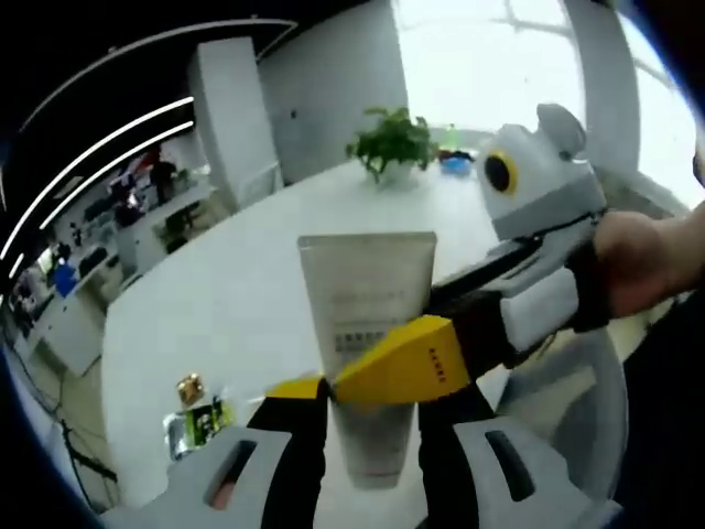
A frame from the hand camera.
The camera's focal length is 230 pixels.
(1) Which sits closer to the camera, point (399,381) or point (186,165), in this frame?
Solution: point (399,381)
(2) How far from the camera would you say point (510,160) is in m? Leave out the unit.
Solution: 0.099
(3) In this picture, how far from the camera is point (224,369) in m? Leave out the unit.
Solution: 0.349
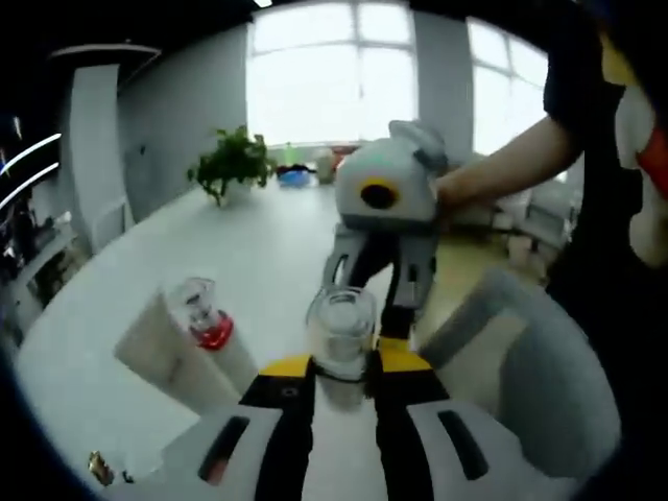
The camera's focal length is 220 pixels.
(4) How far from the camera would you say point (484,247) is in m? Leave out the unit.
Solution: 2.077
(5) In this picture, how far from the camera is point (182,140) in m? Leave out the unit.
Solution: 2.020
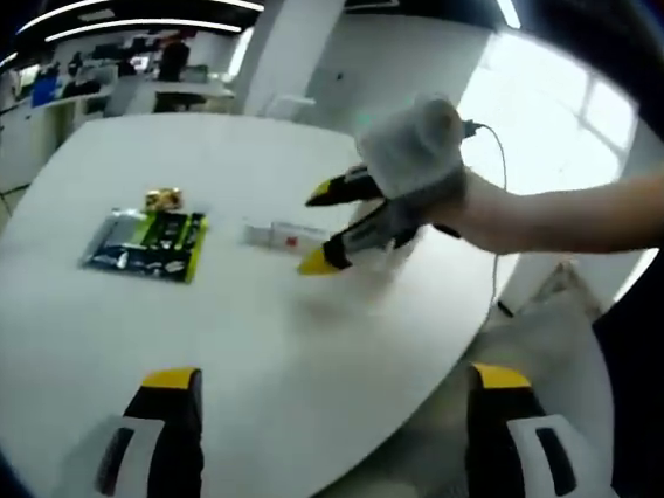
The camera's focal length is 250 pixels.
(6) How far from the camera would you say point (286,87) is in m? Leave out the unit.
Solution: 2.506
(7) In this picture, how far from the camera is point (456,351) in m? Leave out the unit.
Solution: 0.284
